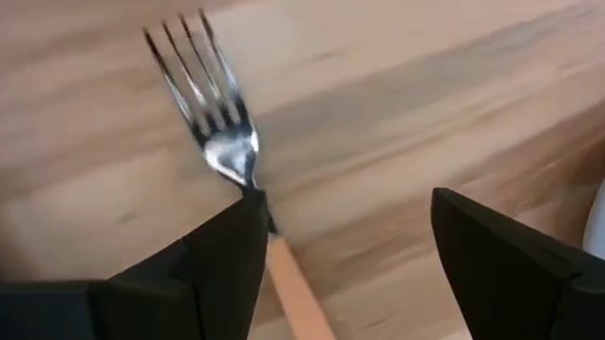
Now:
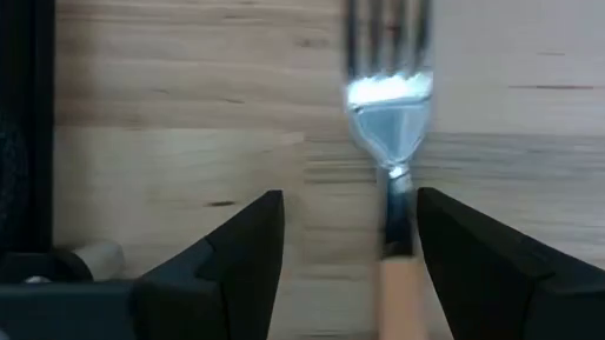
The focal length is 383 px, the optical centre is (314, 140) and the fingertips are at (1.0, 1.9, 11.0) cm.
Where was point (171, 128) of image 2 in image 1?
[63, 182]
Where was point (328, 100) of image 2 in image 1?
[171, 122]
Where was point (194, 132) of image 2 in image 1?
[82, 178]
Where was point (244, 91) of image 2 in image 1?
[105, 136]
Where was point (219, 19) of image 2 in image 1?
[62, 90]
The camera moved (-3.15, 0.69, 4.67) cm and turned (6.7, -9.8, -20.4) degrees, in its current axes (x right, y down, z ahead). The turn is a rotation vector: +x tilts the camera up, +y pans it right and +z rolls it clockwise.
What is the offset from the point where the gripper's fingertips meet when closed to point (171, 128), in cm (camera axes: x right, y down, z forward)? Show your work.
In image 1: (63, 182)
Lens distortion: small, but the parallax is too slight for a reliable depth
Depth ≈ 11.1 cm
Right of the camera = (x - centre x) × depth / focal length = (171 - 314) × 11.1 / 383 = -4.1 cm
Down from the camera = (y - centre y) × depth / focal length = (128 - 140) × 11.1 / 383 = -0.3 cm
Offset = (right, down, depth) - fingertips = (-4.1, -0.3, 11.1) - (1.0, 1.9, 11.0) = (-5.1, -2.2, 0.1) cm
Would closing now pinch that exact spot? no
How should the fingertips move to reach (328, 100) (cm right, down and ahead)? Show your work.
In image 1: (171, 122)
Lens distortion: small
With the camera's turn undone = (171, 122) rotated by (-6.7, 9.8, 20.4) degrees = (248, 131)
Shift in x = 248 - 328 = -80 px
Pixels from centre = 248 - 314 = -66 px
Depth = (focal length × move right - pixels from centre × move ahead) / shift = (383 × (-3.15) - (-66) × 4.67) / (-80) = (-1206.45 - (-308.22)) / (-80) = -898.23 / (-80) = 11.2 cm
Right of the camera = (x - centre x) × depth / focal length = (328 - 314) × 11.2 / 383 = 0.4 cm
Down from the camera = (y - centre y) × depth / focal length = (100 - 140) × 11.2 / 383 = -1.2 cm
Offset = (right, down, depth) - fingertips = (0.4, -1.2, 11.2) - (1.0, 1.9, 11.0) = (-0.6, -3.1, 0.2) cm
Would closing now pinch that exact spot? no
